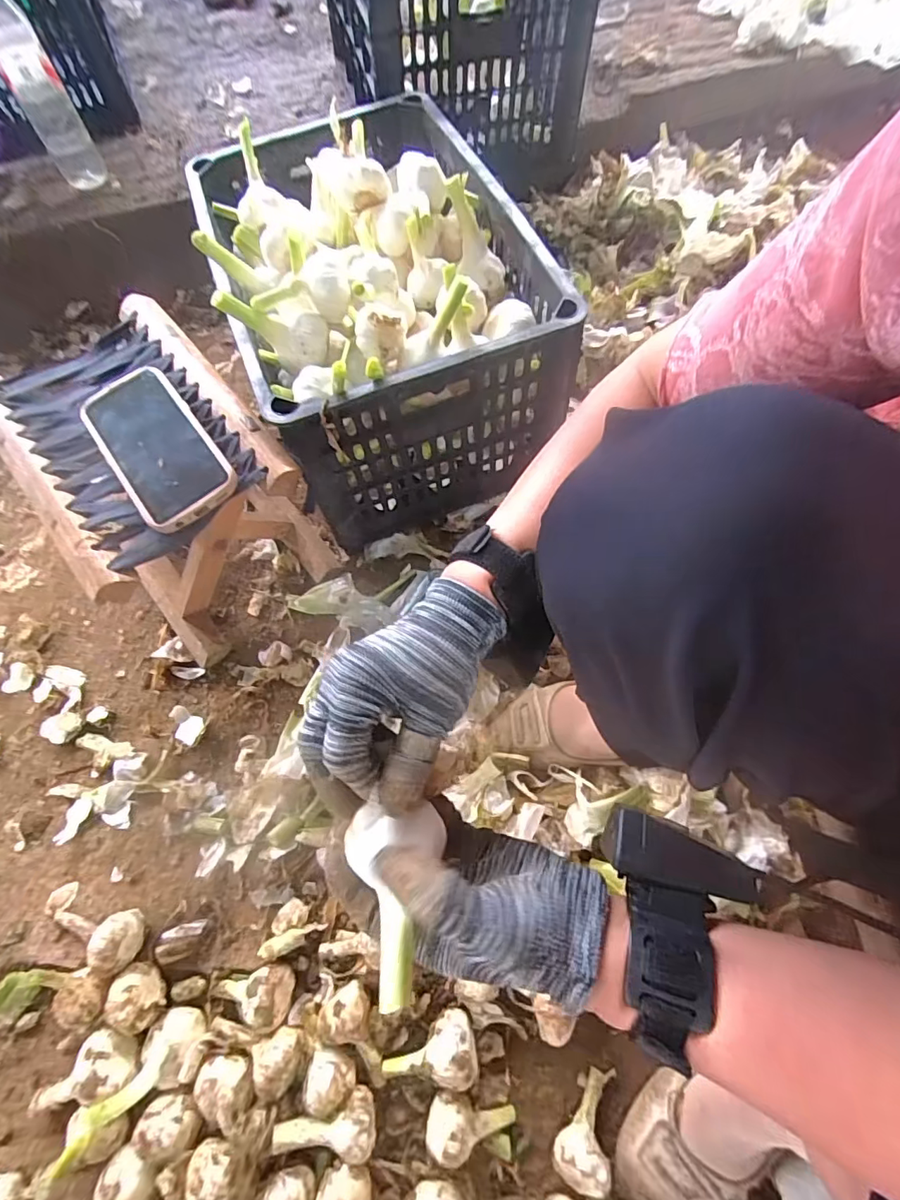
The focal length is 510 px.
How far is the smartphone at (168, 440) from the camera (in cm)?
43.7
